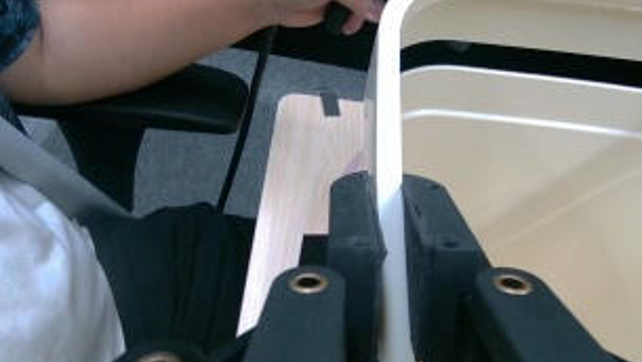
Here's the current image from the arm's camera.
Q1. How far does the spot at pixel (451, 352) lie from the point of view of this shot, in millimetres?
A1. 78 mm

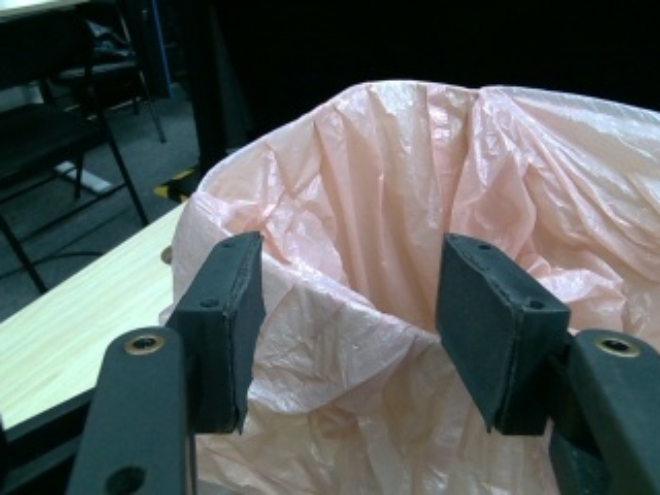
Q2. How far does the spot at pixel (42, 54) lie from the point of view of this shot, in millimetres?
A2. 1158 mm

